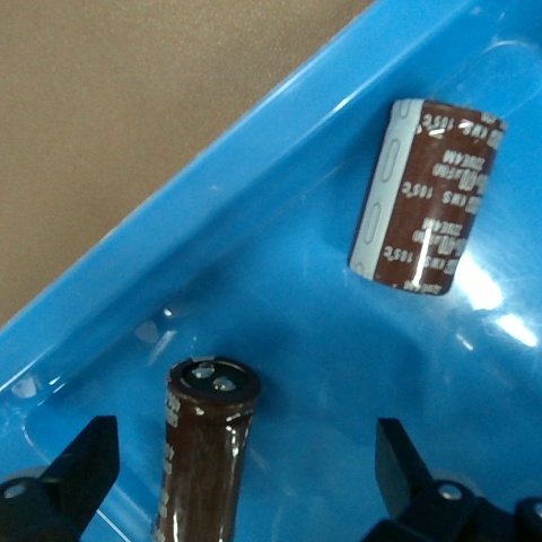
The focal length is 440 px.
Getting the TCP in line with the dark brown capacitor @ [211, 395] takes 0.8 centimeters left and 3.0 centimeters up.
